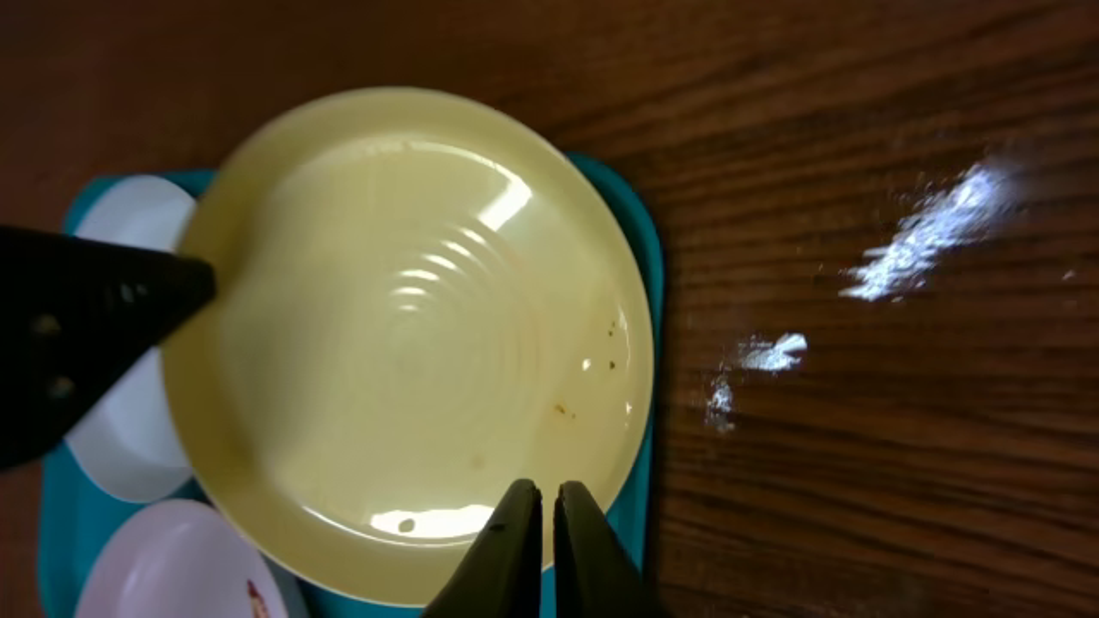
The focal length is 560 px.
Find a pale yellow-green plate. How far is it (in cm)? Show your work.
Pixel: (409, 363)
Edge pixels: (173, 414), (635, 268)
Apparent span = √((635 − 173)² + (414 − 268)²) = 485 px
Real span ≈ 18.7 cm
Depth = focal length × real span / apparent span = 560 × 18.7 / 485 = 21.6 cm
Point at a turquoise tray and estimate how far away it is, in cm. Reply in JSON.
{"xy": [81, 517], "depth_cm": 38.7}
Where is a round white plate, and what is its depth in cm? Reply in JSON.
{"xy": [124, 445], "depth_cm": 34.8}
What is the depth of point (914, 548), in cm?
17.0
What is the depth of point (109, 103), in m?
0.393
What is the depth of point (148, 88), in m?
0.371
